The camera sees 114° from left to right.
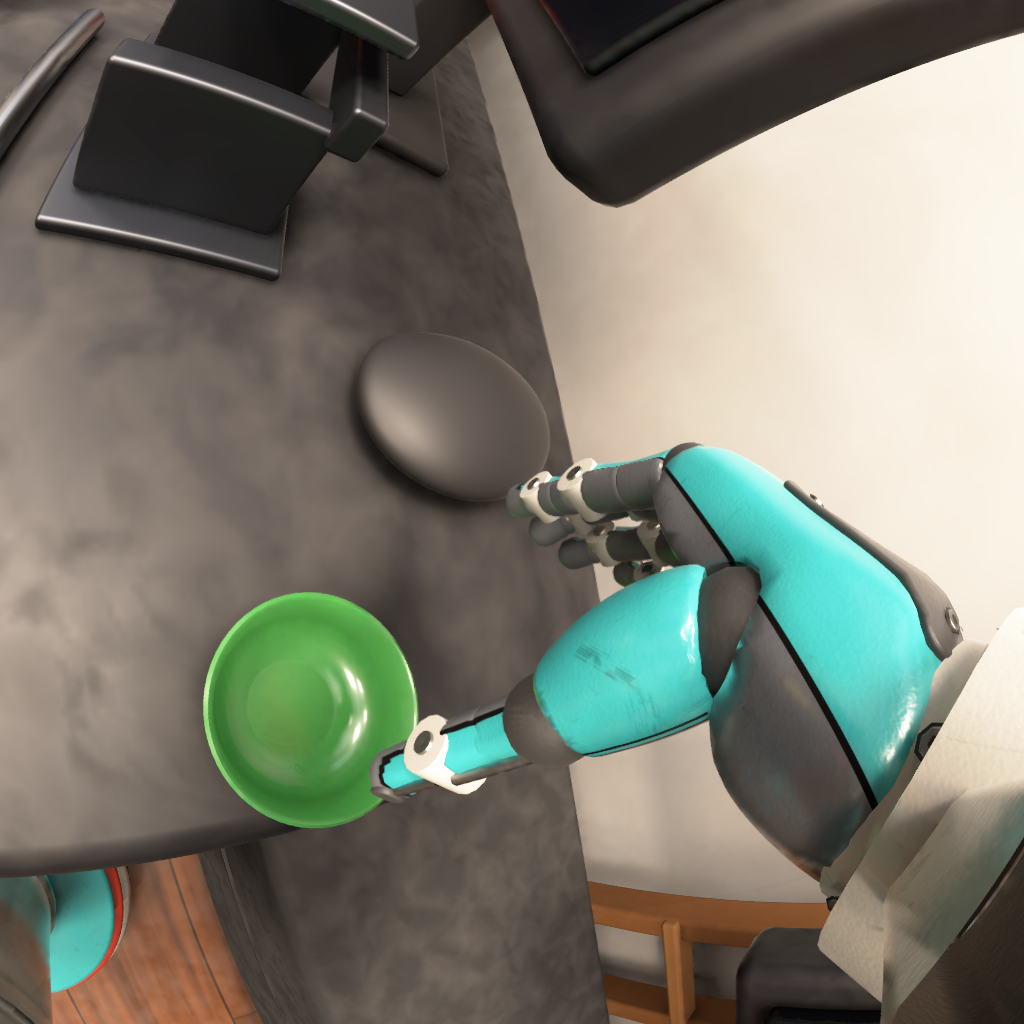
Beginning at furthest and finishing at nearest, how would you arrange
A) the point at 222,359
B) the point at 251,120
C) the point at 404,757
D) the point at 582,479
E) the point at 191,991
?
the point at 191,991
the point at 222,359
the point at 251,120
the point at 582,479
the point at 404,757

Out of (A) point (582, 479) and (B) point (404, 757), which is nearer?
(B) point (404, 757)

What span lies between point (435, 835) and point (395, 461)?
45.1 centimetres

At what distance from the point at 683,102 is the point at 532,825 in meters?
0.694

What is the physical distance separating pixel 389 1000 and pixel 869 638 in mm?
610

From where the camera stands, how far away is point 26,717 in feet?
0.316

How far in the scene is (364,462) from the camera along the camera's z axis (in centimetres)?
22.1

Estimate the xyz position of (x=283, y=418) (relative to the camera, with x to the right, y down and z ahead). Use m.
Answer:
(-0.094, -0.039, 0.196)

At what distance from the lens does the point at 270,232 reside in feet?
0.655

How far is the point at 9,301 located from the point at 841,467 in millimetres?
800

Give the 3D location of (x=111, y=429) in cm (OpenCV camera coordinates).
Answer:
(-14.0, -2.9, 14.0)

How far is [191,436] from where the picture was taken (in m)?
0.164

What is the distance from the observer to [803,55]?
0.087m

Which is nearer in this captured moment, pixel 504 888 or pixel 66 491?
pixel 66 491

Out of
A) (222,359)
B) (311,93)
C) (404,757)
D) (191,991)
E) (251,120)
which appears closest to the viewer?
(404,757)

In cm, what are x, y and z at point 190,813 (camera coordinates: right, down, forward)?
(-10.6, 10.0, 12.6)

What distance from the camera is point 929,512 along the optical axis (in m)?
0.512

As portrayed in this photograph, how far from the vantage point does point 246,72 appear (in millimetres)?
187

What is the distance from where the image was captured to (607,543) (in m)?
0.134

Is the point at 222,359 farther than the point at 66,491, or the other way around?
the point at 222,359

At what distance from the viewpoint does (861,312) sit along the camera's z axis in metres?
0.573

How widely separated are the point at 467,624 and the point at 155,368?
0.178m

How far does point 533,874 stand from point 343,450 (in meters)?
0.601
